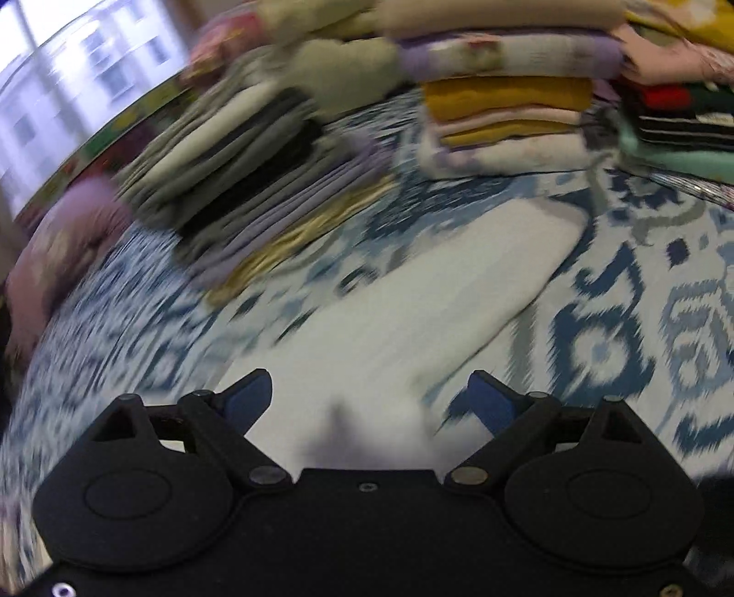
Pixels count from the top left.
depth from camera for pixel <94, 393>
A: 56cm
B: 22cm
C: 35cm
D: 89cm
Answer: C: 35cm
So how far is pixel <446, 66> from pixel <190, 407>?
A: 31cm
B: 7cm
C: 12cm
D: 19cm
Answer: A: 31cm
What's the range from the camera to pixel <518, 247>?
A: 99cm
B: 49cm
C: 202cm
D: 24cm
Answer: D: 24cm
Between pixel <94, 393> and pixel <196, 362>, what's the distance?
A: 16cm
B: 45cm
C: 32cm
D: 23cm
Answer: D: 23cm
Is pixel <446, 66> more in the foreground than pixel <480, 111>?
A: Yes
B: No
Answer: A: Yes
the depth at pixel <196, 362>?
A: 12cm
B: 19cm
C: 31cm
Answer: C: 31cm
